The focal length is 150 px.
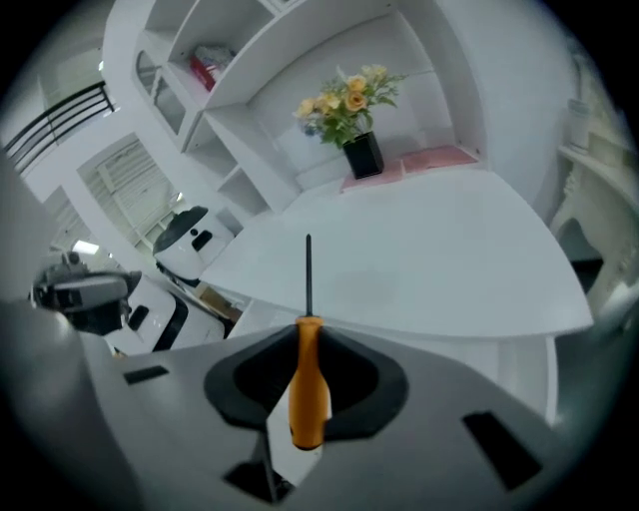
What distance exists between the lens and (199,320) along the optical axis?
0.882 meters

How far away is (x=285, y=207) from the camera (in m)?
0.647

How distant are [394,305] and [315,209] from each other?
39.3 centimetres

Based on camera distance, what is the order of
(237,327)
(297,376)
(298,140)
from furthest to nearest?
(298,140) → (237,327) → (297,376)

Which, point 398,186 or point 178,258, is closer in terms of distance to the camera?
point 398,186

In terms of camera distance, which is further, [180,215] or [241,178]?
[180,215]

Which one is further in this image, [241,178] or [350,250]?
[241,178]

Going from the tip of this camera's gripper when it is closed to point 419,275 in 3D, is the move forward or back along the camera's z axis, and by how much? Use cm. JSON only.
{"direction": "forward", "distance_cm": 5.9}

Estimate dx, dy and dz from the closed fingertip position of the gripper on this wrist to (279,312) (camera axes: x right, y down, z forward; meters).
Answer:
(-0.085, 0.108, 0.290)

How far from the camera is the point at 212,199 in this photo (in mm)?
1082

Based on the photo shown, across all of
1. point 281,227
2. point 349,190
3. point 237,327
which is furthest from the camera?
point 281,227

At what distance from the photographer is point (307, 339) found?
0.103 m

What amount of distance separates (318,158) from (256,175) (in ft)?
0.924

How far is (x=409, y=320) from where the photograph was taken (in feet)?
0.451

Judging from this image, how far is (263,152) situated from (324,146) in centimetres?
26.4

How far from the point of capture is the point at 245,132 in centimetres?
48.0

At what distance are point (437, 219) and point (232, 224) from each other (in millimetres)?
1339

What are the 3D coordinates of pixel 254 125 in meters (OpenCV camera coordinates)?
(-0.253, -0.567, 0.513)

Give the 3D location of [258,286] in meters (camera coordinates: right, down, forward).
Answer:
(-0.120, 0.071, 0.319)

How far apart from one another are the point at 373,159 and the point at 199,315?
1.347m

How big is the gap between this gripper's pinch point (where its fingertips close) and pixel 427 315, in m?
0.133

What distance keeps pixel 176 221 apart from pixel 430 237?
1.260 m

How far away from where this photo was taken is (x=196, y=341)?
0.782 meters

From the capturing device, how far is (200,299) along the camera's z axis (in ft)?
2.189

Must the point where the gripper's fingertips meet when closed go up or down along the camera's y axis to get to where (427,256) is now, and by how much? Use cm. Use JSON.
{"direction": "up", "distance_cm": 5.0}

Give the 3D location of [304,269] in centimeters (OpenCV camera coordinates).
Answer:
(-1.6, 2.9, 28.6)

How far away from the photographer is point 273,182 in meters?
0.597
